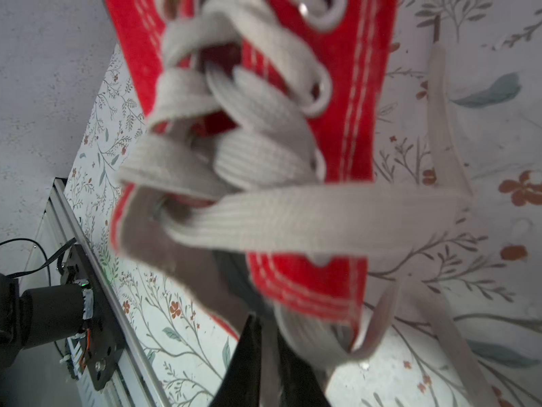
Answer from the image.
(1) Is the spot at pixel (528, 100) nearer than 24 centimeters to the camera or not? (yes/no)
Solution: Yes
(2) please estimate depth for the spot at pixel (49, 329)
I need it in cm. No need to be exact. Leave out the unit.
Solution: 26
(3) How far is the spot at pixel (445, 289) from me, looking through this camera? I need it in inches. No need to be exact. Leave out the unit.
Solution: 5
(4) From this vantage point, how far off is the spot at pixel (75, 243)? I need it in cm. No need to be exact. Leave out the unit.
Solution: 38
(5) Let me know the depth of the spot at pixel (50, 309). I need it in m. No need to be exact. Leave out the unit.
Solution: 0.27
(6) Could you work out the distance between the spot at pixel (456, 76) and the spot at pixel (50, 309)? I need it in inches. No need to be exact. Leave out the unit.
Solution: 17
